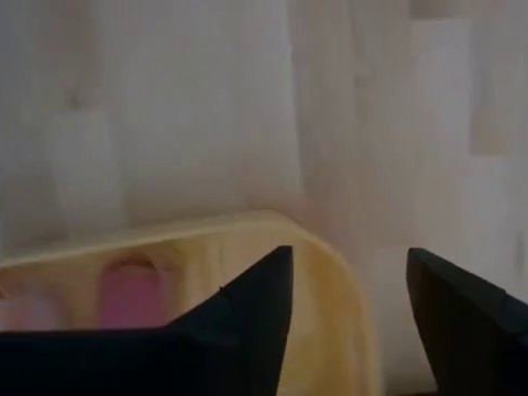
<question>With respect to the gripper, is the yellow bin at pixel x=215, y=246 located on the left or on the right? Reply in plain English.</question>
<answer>left</answer>
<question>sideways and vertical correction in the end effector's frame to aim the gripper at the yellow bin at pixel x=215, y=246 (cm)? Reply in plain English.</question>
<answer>Move the gripper 8.6 centimeters left and 7.0 centimeters down.</answer>
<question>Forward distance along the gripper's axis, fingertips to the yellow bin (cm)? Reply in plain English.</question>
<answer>Around 13.9 centimeters to go.</answer>
